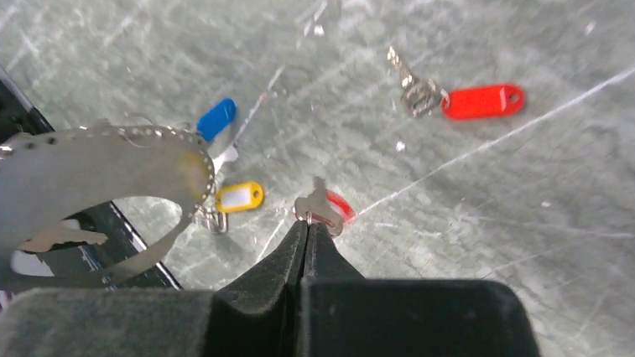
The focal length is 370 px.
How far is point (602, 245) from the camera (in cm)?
21.2
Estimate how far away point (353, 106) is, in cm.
27.2
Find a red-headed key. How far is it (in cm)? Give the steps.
Pixel: (487, 101)
Opposite edges: (481, 87), (486, 118)
Apparent size = sqrt((486 - 481)^2 + (118 - 87)^2) = 31 px
Actual size ≈ 2.0 cm
Distance = focal length * actual size / apparent size = 370 * 2.0 / 31 = 23.9 cm
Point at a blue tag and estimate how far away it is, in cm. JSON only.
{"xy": [218, 117], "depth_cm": 29.6}
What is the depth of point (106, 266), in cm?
37.0
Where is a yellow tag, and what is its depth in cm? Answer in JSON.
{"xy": [241, 197], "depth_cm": 30.5}
